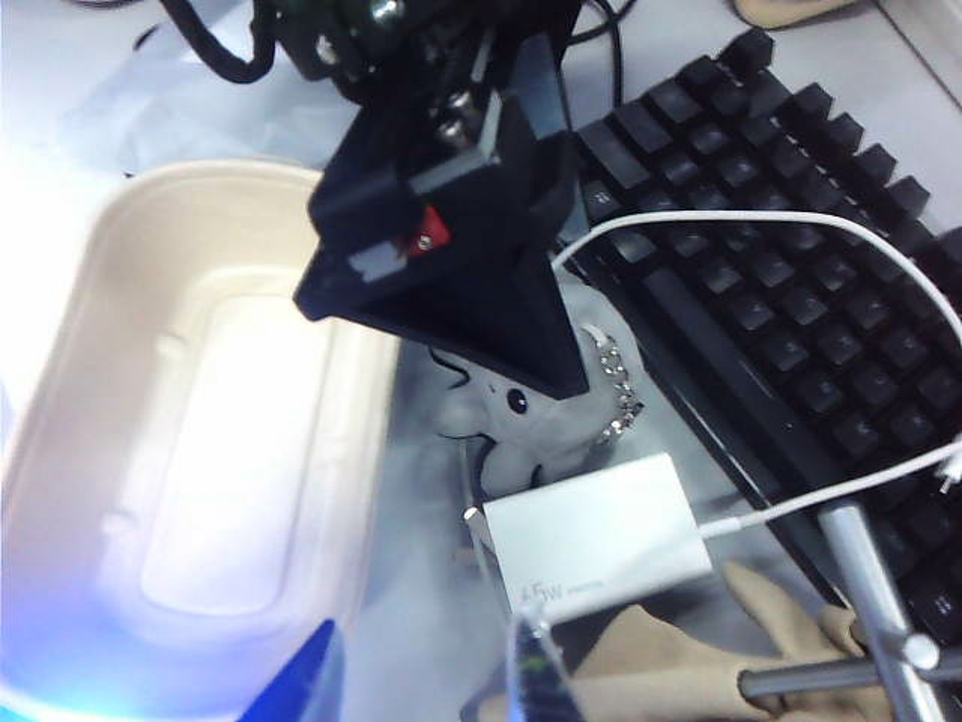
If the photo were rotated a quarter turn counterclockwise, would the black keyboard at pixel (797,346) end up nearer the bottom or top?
Top.
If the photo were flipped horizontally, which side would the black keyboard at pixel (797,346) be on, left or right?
Left.
